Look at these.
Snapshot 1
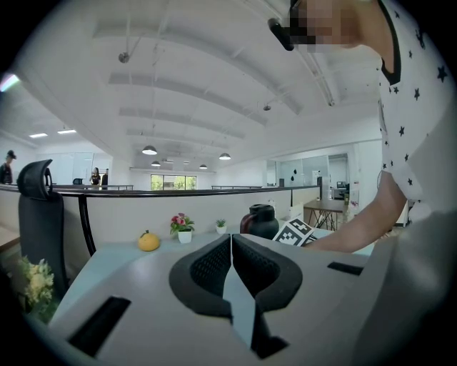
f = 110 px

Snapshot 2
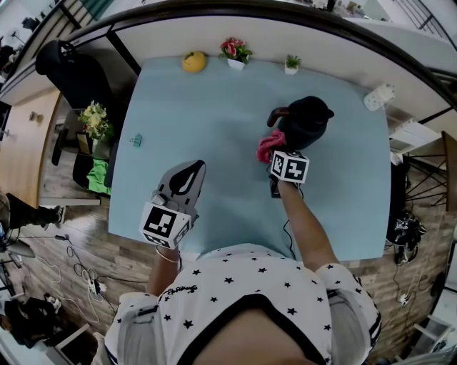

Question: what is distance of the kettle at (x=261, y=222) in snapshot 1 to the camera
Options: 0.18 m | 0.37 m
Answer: 0.37 m

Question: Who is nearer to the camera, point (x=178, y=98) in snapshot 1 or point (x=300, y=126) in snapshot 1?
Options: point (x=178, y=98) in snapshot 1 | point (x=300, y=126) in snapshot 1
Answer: point (x=178, y=98) in snapshot 1

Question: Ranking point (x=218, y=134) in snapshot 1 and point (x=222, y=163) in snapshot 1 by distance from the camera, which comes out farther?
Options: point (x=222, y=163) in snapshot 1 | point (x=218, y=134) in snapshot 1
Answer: point (x=222, y=163) in snapshot 1

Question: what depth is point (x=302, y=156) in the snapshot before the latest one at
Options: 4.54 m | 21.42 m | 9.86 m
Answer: 4.54 m

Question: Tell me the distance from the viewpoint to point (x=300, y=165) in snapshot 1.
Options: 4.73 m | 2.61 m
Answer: 4.73 m

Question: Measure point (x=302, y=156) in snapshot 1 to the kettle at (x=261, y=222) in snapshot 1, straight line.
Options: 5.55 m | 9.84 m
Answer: 5.55 m

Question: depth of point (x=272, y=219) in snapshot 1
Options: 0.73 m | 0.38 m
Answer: 0.38 m

